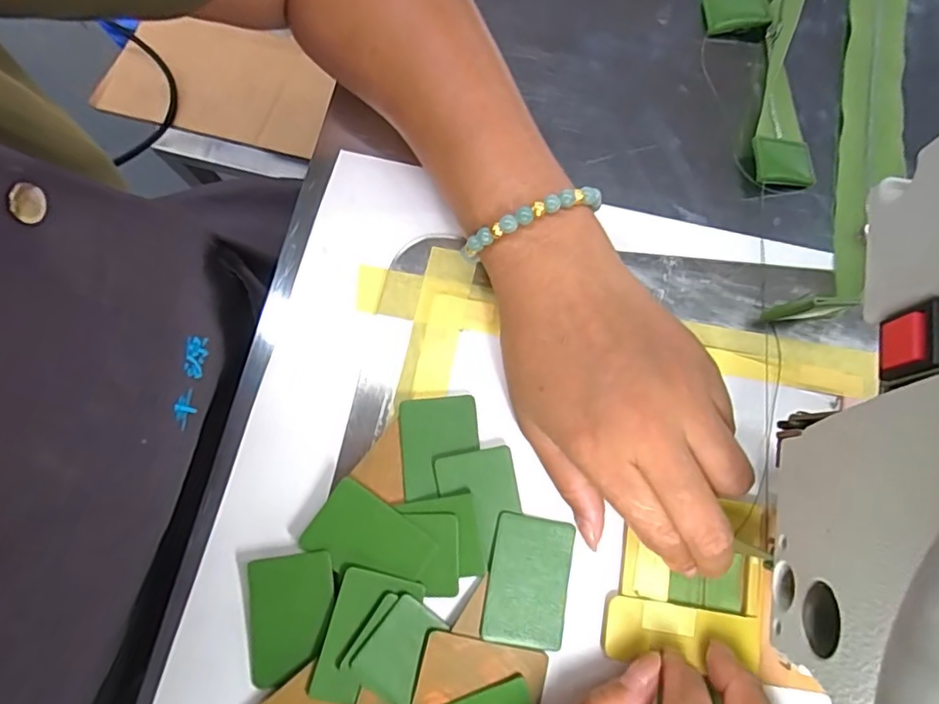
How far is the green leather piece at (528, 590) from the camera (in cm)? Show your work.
Endpoints: (537, 517), (519, 647)
True size ~ 5.7 cm
Size in the image = sqrt((537 - 519)**2 + (647 - 517)**2) = 131 px
Focal length ~ 560 px
Distance = focal length * true size / size in the image = 560 * 5.7 / 131 = 24.4 cm
